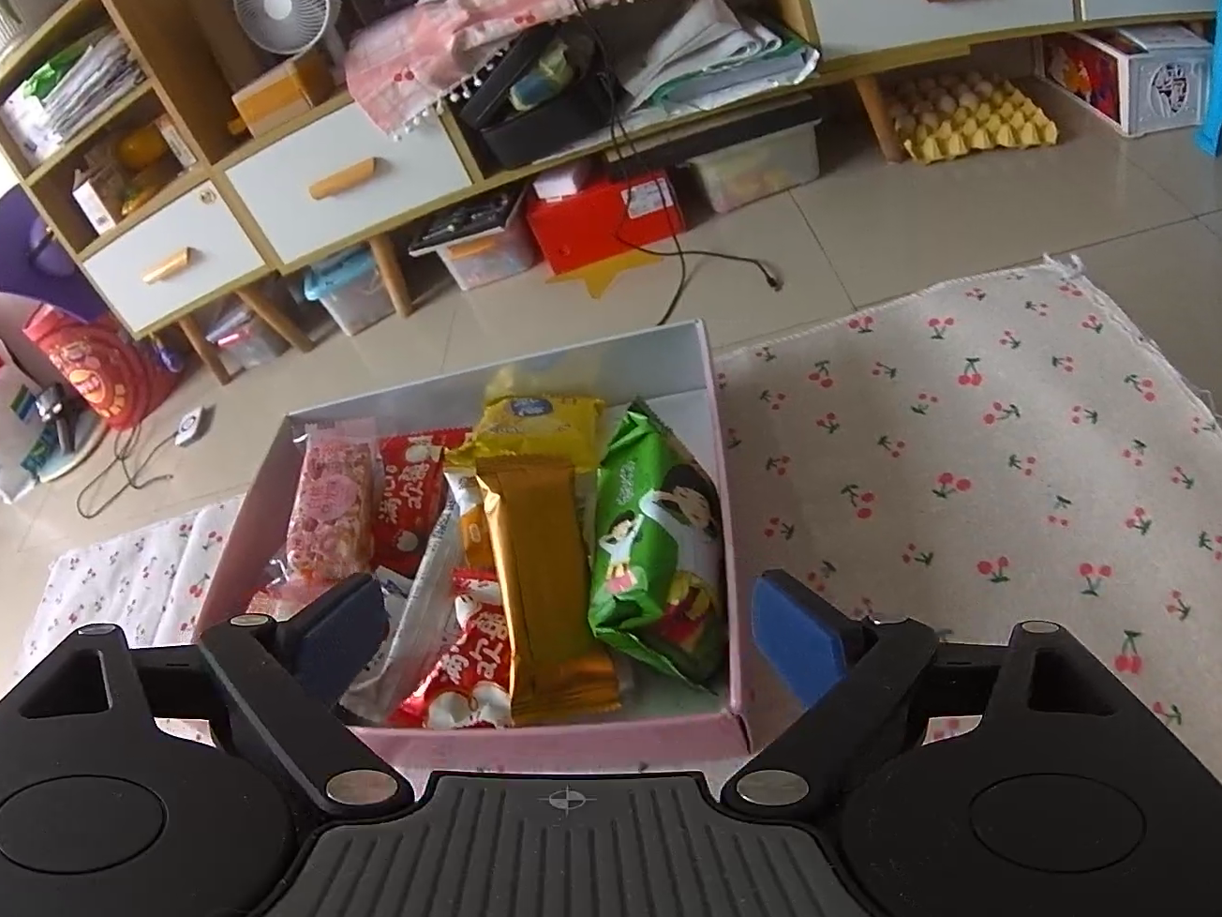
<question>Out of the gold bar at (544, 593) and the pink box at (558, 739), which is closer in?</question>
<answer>That's the pink box.</answer>
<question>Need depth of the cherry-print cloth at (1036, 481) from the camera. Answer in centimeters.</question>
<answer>24.5 centimeters.</answer>
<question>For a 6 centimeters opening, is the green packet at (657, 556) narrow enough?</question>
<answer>Yes</answer>
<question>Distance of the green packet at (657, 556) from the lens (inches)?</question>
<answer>The camera is 9.1 inches from the green packet at (657, 556).</answer>
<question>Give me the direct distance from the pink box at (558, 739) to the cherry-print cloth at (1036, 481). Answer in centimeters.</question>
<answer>I'd say 21.6 centimeters.</answer>
